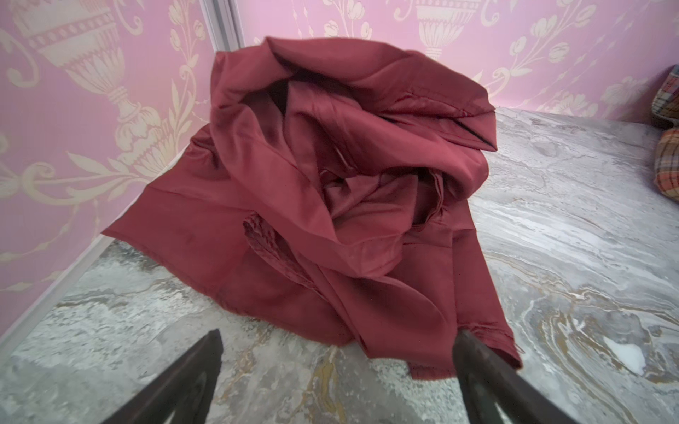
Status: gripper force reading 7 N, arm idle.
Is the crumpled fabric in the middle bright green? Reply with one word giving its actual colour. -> Maroon
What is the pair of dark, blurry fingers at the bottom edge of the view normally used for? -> Gripping and holding objects
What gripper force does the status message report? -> 7 N
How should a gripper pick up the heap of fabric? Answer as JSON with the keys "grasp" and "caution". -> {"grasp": "pinch a raised fold near the top", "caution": "lift slowly so it doesn't snag or drag"}
how far is the grey marbled tabletop at [551, 220] from the spot at pixel [139, 168] in real life -> 45 centimeters
